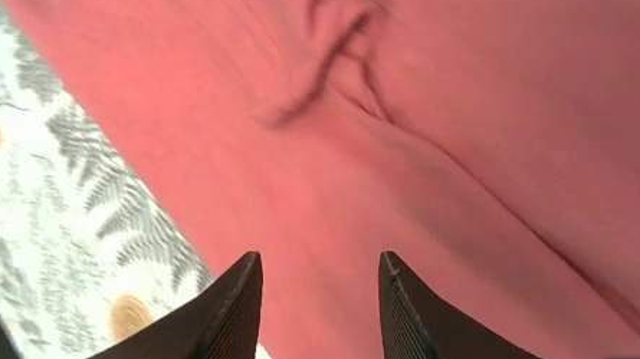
To line up with the fabric @ 491,62, the gripper must shift right.
The axial distance from the jaws to the fabric @ 491,62 is 75mm.
